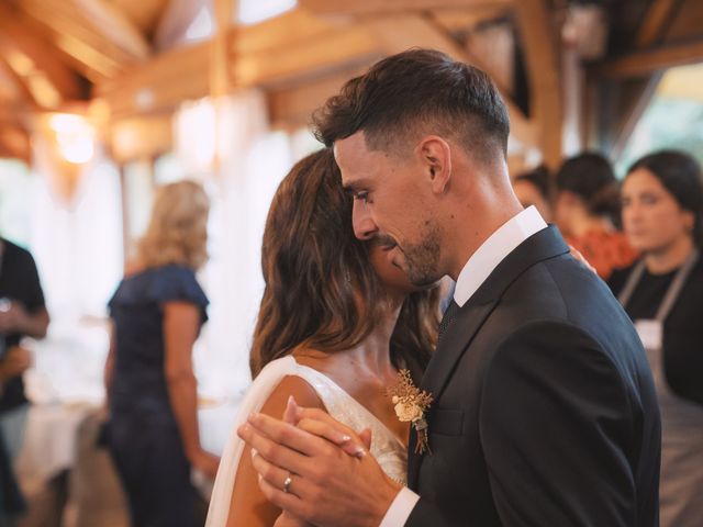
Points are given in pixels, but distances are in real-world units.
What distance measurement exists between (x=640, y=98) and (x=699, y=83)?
14.7 inches

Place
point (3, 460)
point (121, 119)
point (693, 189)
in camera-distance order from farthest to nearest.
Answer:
point (121, 119), point (3, 460), point (693, 189)

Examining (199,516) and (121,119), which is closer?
(199,516)

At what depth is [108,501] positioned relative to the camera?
421 centimetres

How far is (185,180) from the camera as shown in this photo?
2873mm

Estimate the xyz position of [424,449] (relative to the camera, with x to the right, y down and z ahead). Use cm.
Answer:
(10, 26, 105)

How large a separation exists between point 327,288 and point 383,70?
47cm

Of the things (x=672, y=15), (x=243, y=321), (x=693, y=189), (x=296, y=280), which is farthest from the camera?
(x=243, y=321)

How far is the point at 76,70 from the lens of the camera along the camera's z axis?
9.29 m

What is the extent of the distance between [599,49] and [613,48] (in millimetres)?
149

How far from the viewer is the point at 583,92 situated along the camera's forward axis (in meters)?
4.40

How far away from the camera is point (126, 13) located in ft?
26.2

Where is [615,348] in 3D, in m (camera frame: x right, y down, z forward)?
(0.32, 0.10, 0.93)

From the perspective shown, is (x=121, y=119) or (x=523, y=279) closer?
(x=523, y=279)

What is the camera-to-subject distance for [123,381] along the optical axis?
2.83m

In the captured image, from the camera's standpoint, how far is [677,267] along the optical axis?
246 centimetres

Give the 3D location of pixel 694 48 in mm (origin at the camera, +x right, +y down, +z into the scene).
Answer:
(1758, -1100, 3887)

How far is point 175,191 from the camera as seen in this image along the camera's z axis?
283 centimetres

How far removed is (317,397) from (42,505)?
361 cm

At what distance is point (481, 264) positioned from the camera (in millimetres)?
1073

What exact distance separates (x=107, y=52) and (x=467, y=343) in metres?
8.27

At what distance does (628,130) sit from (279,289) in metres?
3.42

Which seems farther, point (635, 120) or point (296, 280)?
point (635, 120)
